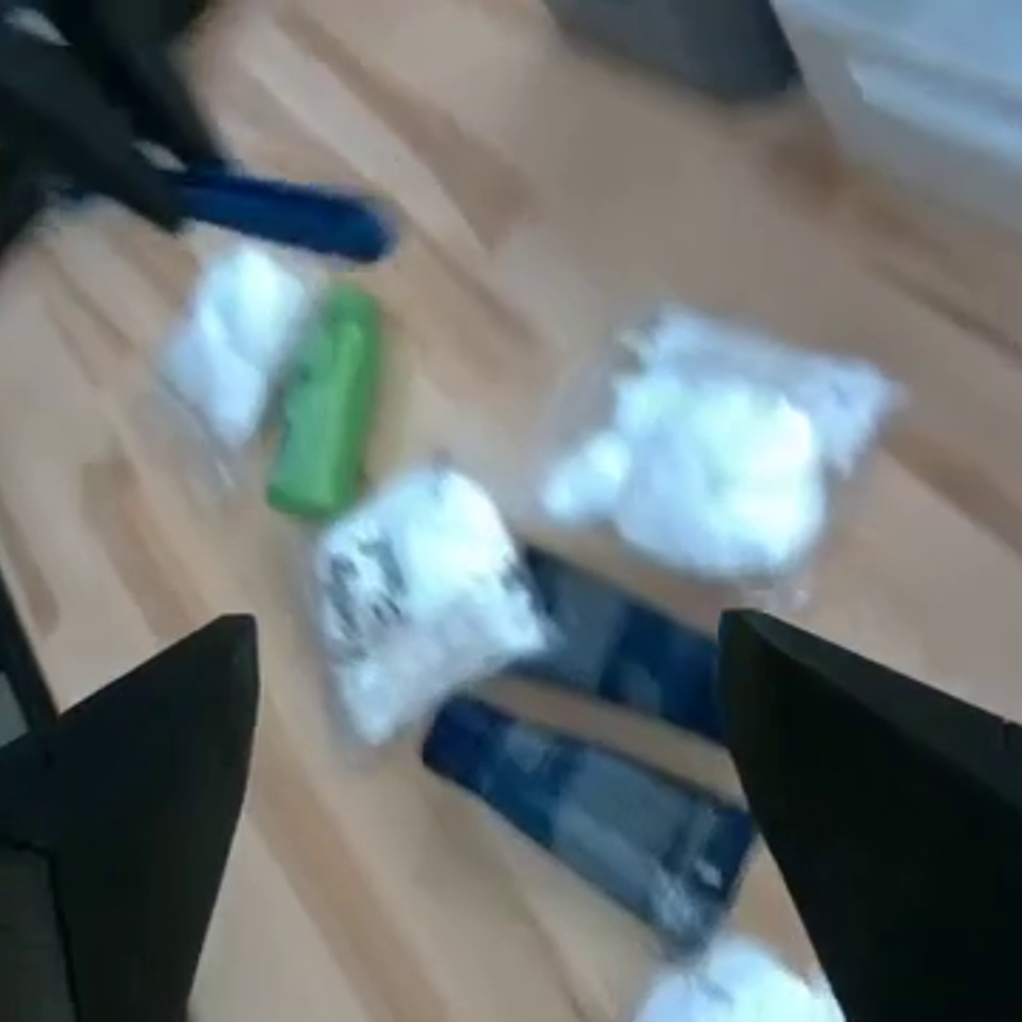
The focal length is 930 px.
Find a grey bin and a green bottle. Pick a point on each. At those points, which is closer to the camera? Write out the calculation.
Grey bin: pixel (702, 41), depth ≈ 30.5 cm
Green bottle: pixel (330, 393), depth ≈ 36.7 cm
Depths: 30.5 < 36.7
Closer to the camera: grey bin
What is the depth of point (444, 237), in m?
0.395
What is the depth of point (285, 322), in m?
0.401
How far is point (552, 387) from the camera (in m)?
0.346
